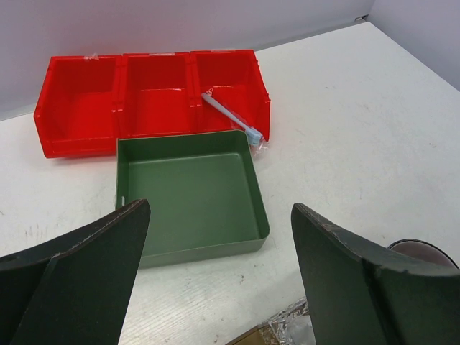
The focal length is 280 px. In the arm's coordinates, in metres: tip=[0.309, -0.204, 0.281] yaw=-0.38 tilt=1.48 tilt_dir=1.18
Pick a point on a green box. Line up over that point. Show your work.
Green box: at (197, 180)
Spot straight below the gripper: (211, 302)
Gap right in the image ≈ -0.032 m
Gap up in the image ≈ 0.184 m
Image right, in the arm's axes = (cos(yaw), sin(yaw)) = (cos(-0.38), sin(-0.38)) = (0.929, -0.371)
Image up, in the arm's axes = (-sin(yaw), cos(yaw)) = (0.371, 0.929)
Move = gap right * image right + gap up * image up = -0.032 * (0.929, -0.371) + 0.184 * (0.371, 0.929) = (0.039, 0.183) m
Target = tip + move = (0.309, -0.204) + (0.039, 0.183) = (0.348, -0.021) m
Length of the move = sqrt(0.039^2 + 0.183^2) = 0.187 m
Lined up already (within 0.02 m)? 0.187 >= 0.02, so no
